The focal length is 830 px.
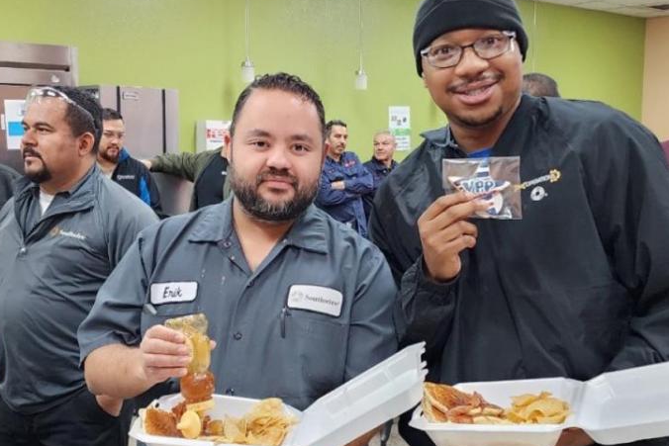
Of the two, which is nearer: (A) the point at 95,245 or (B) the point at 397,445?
(A) the point at 95,245

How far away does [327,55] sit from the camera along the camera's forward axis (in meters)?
8.17

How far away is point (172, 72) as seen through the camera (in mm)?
7034

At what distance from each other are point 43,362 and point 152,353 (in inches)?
48.2

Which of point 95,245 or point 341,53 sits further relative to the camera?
point 341,53

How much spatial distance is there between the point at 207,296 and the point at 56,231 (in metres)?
1.11

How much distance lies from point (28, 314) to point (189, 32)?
500 cm

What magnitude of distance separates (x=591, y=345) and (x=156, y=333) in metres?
0.80

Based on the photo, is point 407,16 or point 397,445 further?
point 407,16

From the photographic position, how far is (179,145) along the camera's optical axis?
7168 mm

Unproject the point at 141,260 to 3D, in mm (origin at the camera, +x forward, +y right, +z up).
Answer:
(1785, -417, -81)

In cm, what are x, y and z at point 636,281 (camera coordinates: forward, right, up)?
(156, 56, -11)

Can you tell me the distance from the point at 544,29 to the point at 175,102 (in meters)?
5.53

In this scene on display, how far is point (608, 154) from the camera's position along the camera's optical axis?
1.58m

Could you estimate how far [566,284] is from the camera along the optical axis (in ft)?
5.11

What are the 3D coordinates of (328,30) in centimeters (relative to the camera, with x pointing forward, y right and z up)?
(816, -7, 187)

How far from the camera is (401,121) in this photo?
29.2 ft

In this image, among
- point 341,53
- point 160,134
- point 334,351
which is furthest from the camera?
point 341,53

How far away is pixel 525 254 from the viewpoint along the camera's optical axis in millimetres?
1574

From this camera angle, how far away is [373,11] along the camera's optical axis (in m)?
8.52

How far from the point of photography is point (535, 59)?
1026 cm

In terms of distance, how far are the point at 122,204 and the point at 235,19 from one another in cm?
506

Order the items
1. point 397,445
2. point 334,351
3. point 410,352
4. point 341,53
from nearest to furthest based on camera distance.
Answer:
point 410,352 < point 334,351 < point 397,445 < point 341,53
